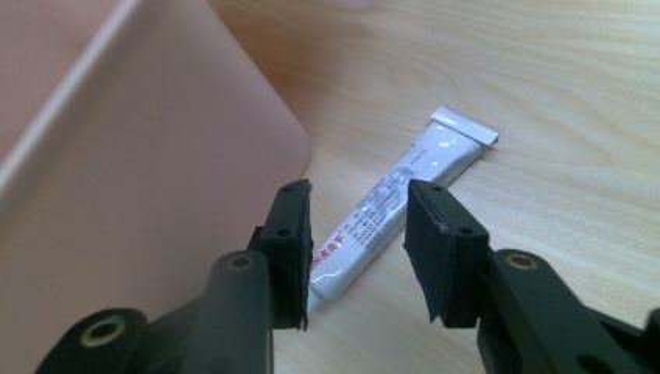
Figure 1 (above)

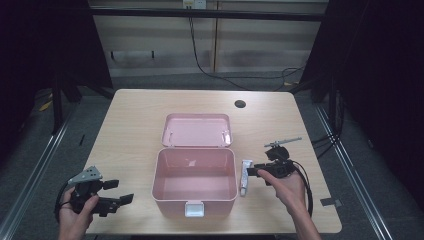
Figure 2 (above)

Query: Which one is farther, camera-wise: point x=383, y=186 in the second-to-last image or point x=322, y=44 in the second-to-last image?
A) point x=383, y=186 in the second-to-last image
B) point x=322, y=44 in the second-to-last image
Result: B
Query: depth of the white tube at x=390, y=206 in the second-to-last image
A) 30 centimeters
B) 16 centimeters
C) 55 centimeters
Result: B
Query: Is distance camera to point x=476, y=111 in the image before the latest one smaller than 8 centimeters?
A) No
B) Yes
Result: A
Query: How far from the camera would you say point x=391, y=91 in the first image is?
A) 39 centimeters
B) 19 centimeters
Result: B
